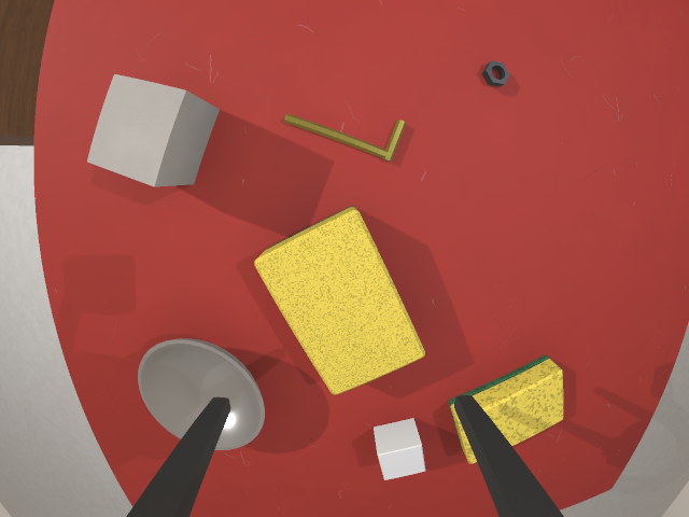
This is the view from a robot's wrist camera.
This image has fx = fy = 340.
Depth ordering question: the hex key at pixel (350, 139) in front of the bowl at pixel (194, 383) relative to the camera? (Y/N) Y
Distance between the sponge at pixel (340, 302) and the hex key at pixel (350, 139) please Approx. 99 millimeters
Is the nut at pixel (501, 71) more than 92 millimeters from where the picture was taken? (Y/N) Y
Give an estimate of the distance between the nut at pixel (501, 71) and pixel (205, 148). Approx. 209 millimeters
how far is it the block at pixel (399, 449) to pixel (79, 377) Approx. 306 millimeters
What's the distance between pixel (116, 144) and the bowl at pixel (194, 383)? Approx. 187 millimeters
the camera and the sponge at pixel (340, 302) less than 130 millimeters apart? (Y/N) N
